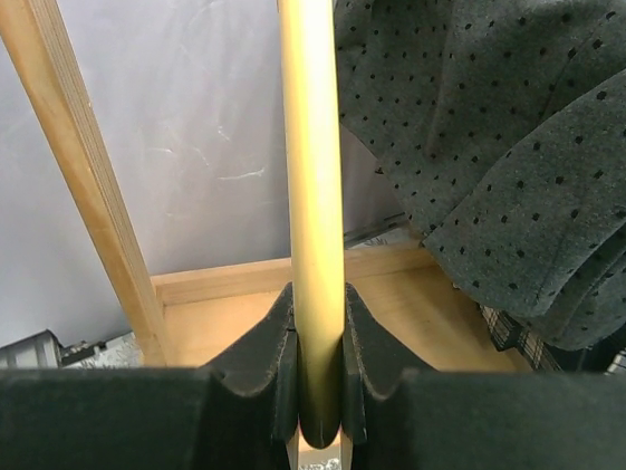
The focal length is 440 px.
distance camera the skirt at pixel (527,132)
253 mm
Check: the spot at (105,102) nearer than 910 mm to camera? Return a boolean.
true
Guess how far the spot at (88,241) is from the lens.
474 mm
Which one's nearer, the spot at (211,13) or the spot at (68,141)?
the spot at (68,141)
Measure the spot at (57,236) to the skirt at pixel (527,132), straight line.
439 mm
